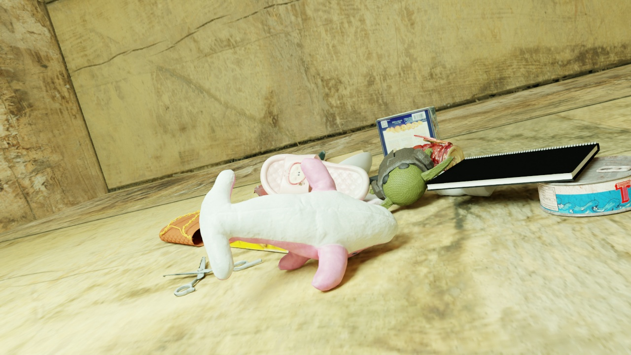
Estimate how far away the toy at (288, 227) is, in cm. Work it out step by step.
Opposite edges: (200, 209), (396, 232)
True size across the line of sight ≈ 26.6 cm
Size in pixels = √((396 - 200)² + (232 - 209)²) = 197 px
Focal length ≈ 450 px
Distance = focal length × true size / size in pixels = 450 × 26.6 / 197 = 60.8 cm
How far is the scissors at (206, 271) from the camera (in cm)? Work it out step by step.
Opposite edges: (174, 295), (260, 258)
True size across the line of sight ≈ 14.8 cm
Size in pixels = √((260 - 174)² + (295 - 258)²) = 94 px
Distance = focal length × true size / size in pixels = 450 × 14.8 / 94 = 70.9 cm
